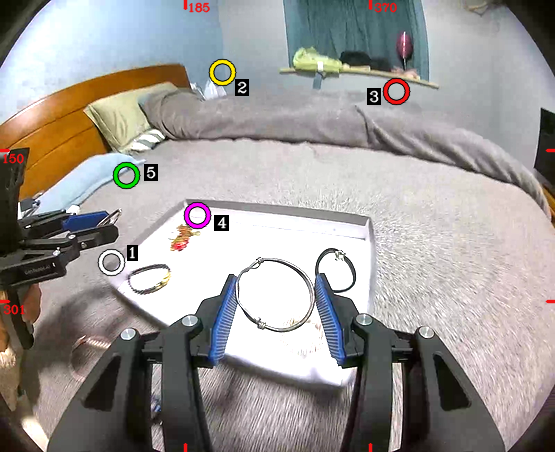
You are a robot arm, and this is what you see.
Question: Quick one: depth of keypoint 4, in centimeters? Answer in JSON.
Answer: {"answer_cm": 34.6}

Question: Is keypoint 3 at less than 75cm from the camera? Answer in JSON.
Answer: {"answer": false}

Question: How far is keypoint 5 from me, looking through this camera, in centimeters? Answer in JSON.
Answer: {"answer_cm": 62.3}

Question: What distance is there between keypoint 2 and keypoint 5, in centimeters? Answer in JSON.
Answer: {"answer_cm": 196.4}

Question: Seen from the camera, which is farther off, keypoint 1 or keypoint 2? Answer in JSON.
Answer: {"answer": "keypoint 2"}

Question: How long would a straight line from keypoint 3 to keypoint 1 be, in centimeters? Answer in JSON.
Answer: {"answer_cm": 233.2}

